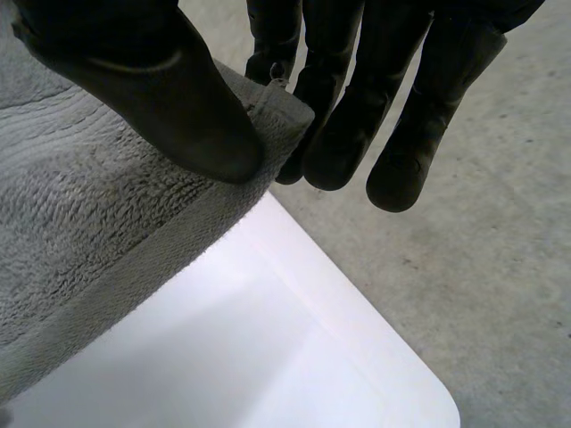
<question>Is the surface at (x=309, y=357) set back farther from the camera than the surface at (x=442, y=359)?
A: Yes B: No</question>
<answer>B</answer>
<question>Measure how far the grey speckled floor at (x=482, y=268) and the surface at (x=376, y=214) are from each other.
A: 19.0 cm B: 11.2 cm C: 32.0 cm</question>
<answer>A</answer>
<question>What's the camera's distance to the grey speckled floor at (x=482, y=268)?
A: 86.4 cm B: 56.1 cm</question>
<answer>B</answer>
<question>the surface at (x=393, y=296) further than 200 cm from cam
A: No B: Yes</question>
<answer>A</answer>
